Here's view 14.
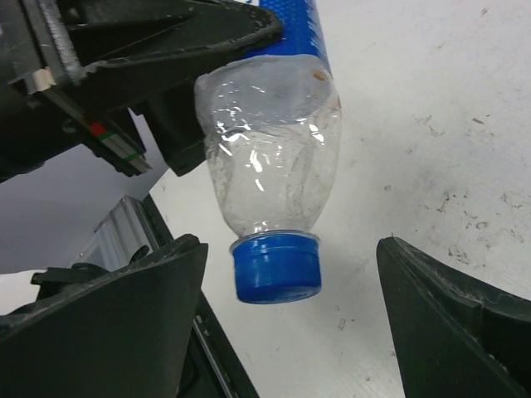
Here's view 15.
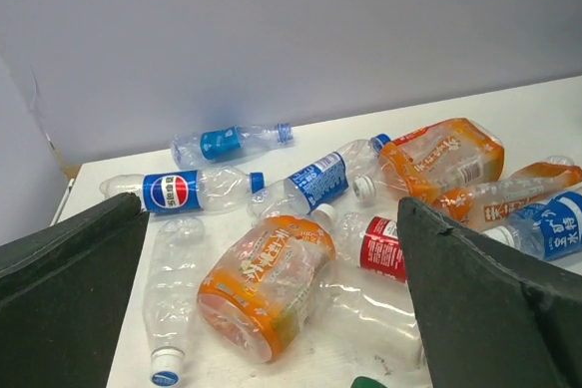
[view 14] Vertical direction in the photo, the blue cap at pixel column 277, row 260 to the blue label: up.
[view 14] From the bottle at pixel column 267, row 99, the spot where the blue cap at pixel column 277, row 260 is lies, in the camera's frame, 5 mm to the right, 59 mm down and 21 mm back.
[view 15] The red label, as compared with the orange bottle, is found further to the left in the image.
